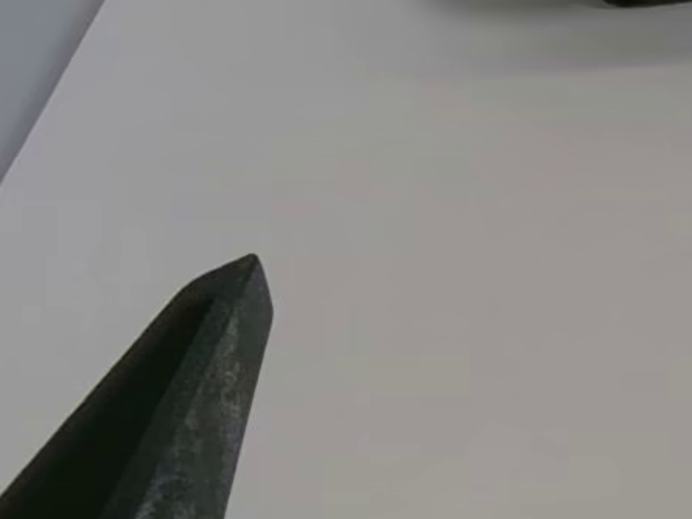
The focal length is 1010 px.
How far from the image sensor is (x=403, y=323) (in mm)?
343

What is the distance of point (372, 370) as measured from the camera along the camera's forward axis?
1.086ft

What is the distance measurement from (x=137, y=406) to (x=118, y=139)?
1.253 ft

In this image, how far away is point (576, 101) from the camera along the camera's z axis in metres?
0.413

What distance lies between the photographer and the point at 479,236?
366 mm

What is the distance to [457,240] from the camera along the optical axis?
0.367m

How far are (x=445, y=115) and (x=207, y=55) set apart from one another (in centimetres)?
13.5

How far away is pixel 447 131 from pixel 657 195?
9.6cm

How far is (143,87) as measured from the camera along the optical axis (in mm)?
495

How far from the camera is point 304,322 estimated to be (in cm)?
35.5

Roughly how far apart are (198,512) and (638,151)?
1.036ft

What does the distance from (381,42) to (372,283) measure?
0.161 meters

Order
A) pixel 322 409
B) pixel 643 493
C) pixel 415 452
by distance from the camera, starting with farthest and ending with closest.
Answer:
1. pixel 322 409
2. pixel 415 452
3. pixel 643 493

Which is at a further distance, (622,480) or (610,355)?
(610,355)

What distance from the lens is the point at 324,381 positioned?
1.093 feet

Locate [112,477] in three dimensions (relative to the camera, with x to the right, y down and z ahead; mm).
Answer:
(-19, 19, 91)

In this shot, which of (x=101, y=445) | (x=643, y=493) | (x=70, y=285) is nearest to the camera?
(x=101, y=445)

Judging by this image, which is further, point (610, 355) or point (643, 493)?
point (610, 355)

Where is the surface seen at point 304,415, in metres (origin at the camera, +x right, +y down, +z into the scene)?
(-0.012, 0.049, 0.324)

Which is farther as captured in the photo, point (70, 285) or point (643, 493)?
point (70, 285)

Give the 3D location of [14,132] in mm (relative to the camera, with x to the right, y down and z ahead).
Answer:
(-141, -55, 488)

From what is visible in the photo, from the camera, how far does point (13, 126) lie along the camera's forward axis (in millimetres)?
485
